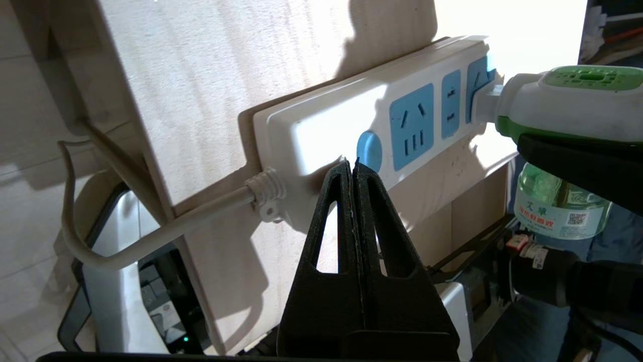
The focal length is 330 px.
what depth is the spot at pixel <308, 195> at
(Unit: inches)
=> 5.1 inches.
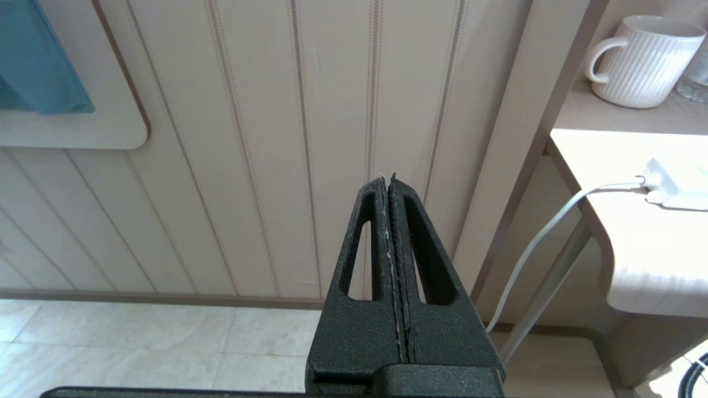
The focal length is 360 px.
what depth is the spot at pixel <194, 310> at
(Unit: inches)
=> 36.9 inches.
